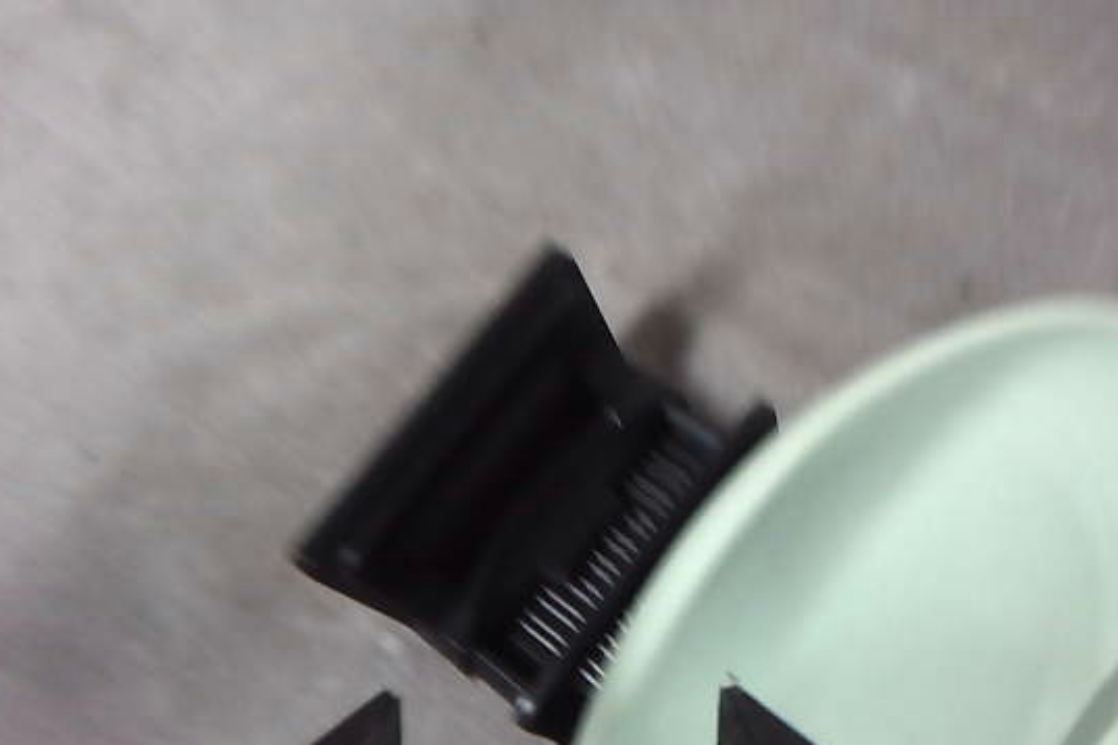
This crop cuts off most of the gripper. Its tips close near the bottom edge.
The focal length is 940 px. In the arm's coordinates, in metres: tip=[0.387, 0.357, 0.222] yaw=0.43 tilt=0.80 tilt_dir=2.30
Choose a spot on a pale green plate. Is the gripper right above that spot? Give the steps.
Pale green plate: pixel (946, 573)
Where the gripper would land: (600, 743)
Gap right in the picture ≈ 0.061 m
Gap up in the picture ≈ 0.042 m
Picture right, in the arm's axes = (cos(yaw), sin(yaw)) = (cos(0.43), sin(0.43)) = (0.909, 0.417)
Picture up, in the arm's axes = (-sin(yaw), cos(yaw)) = (-0.417, 0.909)
Move = gap right × picture right + gap up × picture up = 0.061 × (0.909, 0.417) + 0.042 × (-0.417, 0.909) = (0.038, 0.064) m
Target = tip + move = (0.387, 0.357) + (0.038, 0.064) = (0.425, 0.421) m
Length of the move = √(0.038² + 0.064²) = 0.074 m
Lined up (within 0.02 m)? 0.074 ≥ 0.02, so no
